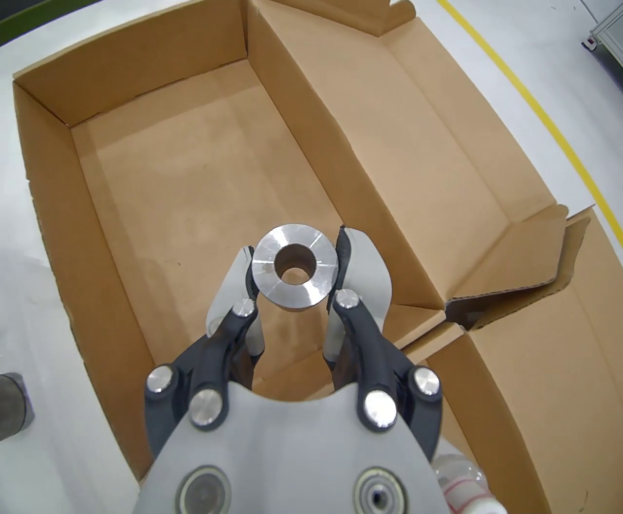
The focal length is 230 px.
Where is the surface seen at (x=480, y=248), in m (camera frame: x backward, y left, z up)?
(-0.195, -0.157, -0.001)

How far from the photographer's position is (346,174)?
18.6cm

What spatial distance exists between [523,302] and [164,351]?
259mm

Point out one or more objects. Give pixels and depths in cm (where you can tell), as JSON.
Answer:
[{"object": "dark cylinder", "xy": [11, 407]}, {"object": "small white bottle", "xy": [459, 479], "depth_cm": 9.5}, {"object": "round bore", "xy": [294, 271]}]

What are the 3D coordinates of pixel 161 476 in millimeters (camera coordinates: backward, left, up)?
(-45, 29, -49)

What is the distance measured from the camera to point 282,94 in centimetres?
22.2

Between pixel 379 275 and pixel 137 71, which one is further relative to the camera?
pixel 137 71

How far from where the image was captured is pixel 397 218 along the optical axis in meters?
0.159

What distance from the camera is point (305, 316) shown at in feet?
0.672

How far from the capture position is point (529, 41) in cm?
131.6

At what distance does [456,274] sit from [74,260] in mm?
269

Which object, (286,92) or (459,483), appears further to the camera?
(286,92)

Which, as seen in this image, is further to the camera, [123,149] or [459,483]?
[123,149]

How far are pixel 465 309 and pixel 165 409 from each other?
16.8 centimetres

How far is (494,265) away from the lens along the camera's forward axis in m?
0.172

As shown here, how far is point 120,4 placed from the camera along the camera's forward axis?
268 mm

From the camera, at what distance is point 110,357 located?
14.9 cm

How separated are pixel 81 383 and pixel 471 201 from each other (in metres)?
0.398
